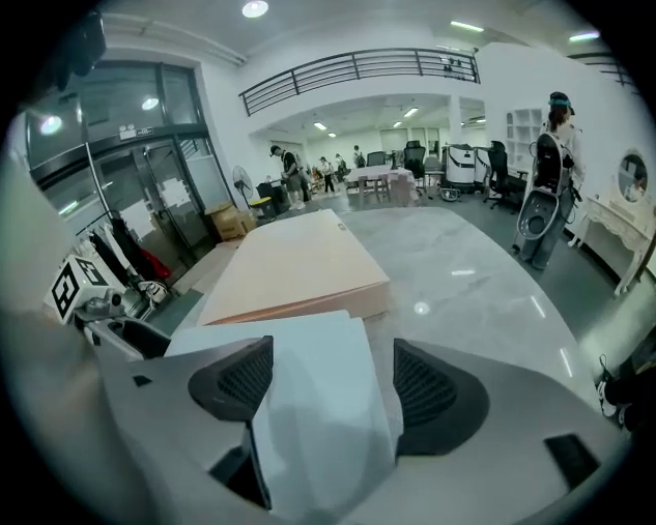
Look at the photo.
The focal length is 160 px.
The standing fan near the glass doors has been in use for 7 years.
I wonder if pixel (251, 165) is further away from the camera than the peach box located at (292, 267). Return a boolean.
true

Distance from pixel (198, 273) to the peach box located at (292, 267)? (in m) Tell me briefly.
Around 2.84 m, point to point.

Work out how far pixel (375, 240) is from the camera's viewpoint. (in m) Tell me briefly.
Roughly 0.34 m from the viewpoint.

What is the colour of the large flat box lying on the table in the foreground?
Pale peach.

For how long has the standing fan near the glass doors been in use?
The standing fan has been in use for 7 years.

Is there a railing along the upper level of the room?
Yes, there is.

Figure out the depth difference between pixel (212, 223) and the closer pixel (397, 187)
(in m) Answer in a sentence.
Depth difference is 1.64 m.

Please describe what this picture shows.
The picture shows a wide-angle view of a gripper over a glossy table bearing a flat box, in a spacious indoor room with people and furniture in the background.

